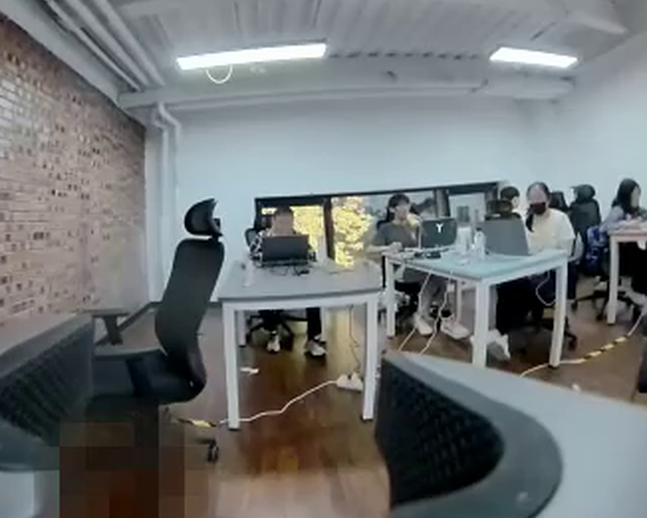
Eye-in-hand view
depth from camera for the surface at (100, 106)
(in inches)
74.8 in.

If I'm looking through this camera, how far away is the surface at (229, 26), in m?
The surface at (229, 26) sits about 2.112 m away.

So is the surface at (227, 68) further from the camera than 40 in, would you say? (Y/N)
Y

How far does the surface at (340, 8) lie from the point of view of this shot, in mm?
The surface at (340, 8) sits about 2157 mm away.

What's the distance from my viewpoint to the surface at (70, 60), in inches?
That's 52.7 in.

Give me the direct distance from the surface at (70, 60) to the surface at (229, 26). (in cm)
That's roughly 147.8 cm.

